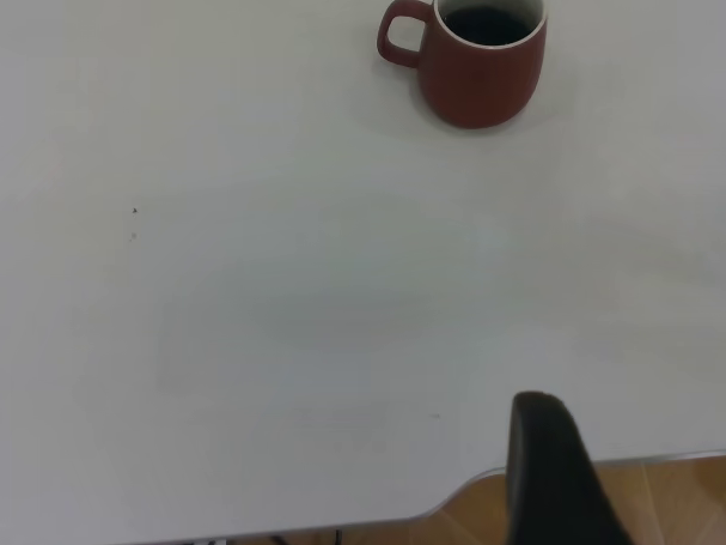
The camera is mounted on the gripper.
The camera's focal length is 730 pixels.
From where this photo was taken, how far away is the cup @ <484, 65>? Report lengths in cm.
51.9 centimeters
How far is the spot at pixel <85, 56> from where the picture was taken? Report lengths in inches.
25.2 inches
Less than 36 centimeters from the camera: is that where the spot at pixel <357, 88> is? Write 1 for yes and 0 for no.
0
